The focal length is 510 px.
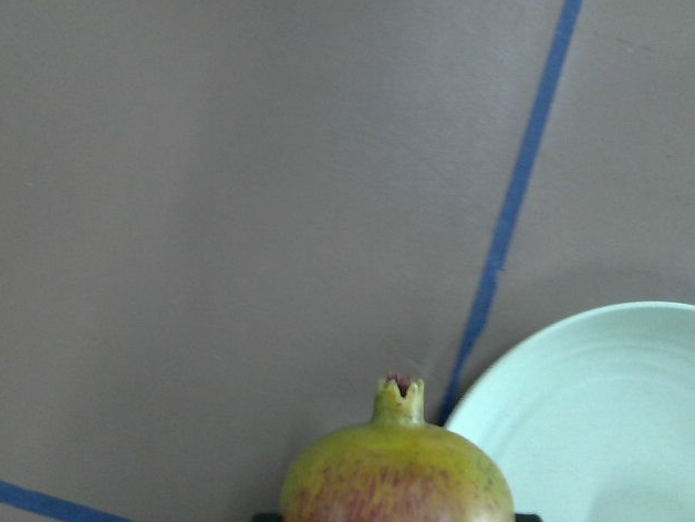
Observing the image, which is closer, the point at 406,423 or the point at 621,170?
the point at 406,423

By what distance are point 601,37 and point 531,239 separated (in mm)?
125

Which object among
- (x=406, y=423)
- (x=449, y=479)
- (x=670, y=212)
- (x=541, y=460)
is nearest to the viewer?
(x=449, y=479)

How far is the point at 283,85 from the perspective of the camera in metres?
0.279

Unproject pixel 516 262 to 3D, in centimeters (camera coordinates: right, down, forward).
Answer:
(9.1, 0.1, 27.5)

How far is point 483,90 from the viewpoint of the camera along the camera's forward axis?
0.283 meters

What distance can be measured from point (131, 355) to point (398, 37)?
0.223 metres

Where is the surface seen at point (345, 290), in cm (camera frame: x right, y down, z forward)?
(-0.1, 1.6, 27.0)

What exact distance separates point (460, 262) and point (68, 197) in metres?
0.210

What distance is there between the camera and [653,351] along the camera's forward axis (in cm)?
26.4

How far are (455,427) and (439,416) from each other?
1.9cm

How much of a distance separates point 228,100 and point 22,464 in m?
0.213

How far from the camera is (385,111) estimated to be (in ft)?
0.917

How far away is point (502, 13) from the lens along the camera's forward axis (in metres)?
0.288

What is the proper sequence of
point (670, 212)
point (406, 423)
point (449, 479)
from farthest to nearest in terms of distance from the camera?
point (670, 212), point (406, 423), point (449, 479)

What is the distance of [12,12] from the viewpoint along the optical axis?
27.7 cm

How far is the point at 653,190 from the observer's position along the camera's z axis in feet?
0.923

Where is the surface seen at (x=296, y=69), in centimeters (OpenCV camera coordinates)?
(-2.8, -10.5, 28.0)

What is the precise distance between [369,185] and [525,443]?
0.508 ft

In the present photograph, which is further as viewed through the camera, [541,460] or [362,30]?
[362,30]

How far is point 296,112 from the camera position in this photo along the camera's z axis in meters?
0.277

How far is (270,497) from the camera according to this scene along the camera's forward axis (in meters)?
0.258

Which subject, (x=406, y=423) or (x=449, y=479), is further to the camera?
(x=406, y=423)
